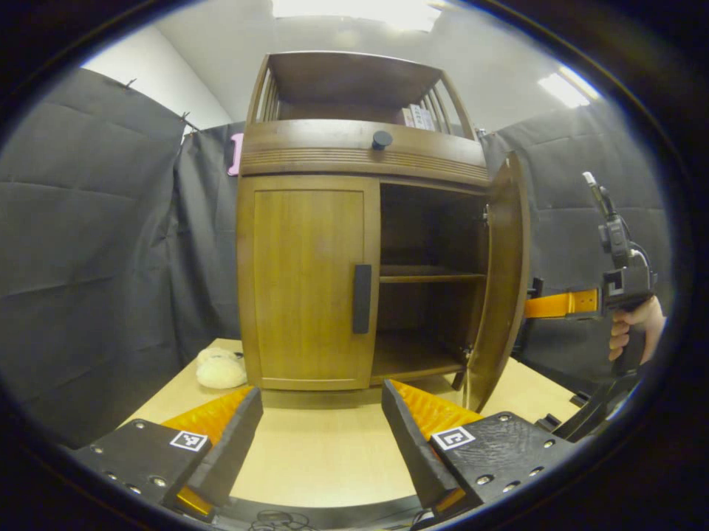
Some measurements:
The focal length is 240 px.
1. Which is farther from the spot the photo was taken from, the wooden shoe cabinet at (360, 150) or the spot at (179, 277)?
the spot at (179, 277)
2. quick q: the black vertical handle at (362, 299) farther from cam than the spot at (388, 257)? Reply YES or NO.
NO
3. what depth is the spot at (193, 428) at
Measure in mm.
69 millimetres
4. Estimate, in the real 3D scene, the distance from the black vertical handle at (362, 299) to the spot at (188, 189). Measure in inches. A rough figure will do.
46 inches
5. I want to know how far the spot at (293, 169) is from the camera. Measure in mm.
392 millimetres
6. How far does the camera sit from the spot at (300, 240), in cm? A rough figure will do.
41 centimetres
